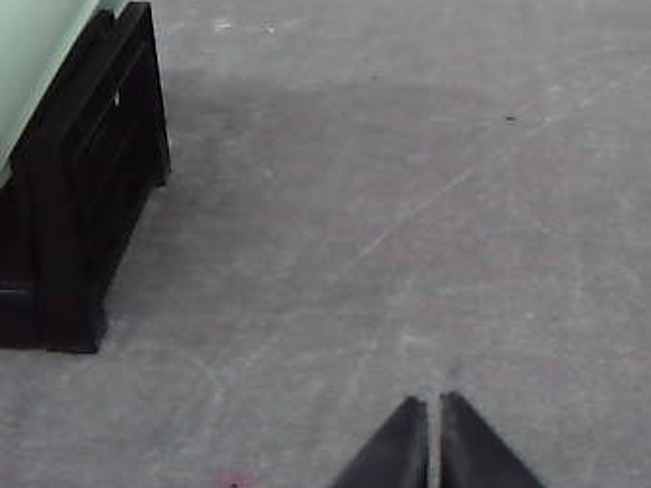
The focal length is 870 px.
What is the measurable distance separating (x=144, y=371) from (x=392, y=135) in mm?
188

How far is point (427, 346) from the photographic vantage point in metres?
0.303

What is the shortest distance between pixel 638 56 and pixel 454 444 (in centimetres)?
46.6

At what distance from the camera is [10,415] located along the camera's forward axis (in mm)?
280

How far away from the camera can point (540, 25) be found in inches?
21.62

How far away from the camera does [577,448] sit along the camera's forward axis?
26.5 centimetres

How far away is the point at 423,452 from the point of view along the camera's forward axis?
106 mm

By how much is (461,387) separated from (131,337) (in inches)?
4.49

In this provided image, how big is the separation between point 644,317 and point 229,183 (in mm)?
186

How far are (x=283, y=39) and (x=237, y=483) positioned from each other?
12.78 inches

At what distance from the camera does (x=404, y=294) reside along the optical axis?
1.070 feet

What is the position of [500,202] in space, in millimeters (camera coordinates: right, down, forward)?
(77, -18, 379)

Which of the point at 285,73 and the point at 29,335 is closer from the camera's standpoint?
the point at 29,335

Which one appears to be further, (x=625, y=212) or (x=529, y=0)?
(x=529, y=0)

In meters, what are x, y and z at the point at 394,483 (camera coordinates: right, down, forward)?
(0.008, 0.026, 0.097)

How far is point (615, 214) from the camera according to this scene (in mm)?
373

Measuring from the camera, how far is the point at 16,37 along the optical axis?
0.220 meters

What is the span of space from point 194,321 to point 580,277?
148 mm

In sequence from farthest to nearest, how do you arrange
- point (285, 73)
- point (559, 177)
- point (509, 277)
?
point (285, 73) → point (559, 177) → point (509, 277)

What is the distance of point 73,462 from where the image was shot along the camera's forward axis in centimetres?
26.5

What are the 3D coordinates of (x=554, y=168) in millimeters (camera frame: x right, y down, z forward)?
(109, -36, 404)

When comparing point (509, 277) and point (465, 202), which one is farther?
point (465, 202)

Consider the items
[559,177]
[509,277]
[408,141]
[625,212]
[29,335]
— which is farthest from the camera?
[408,141]
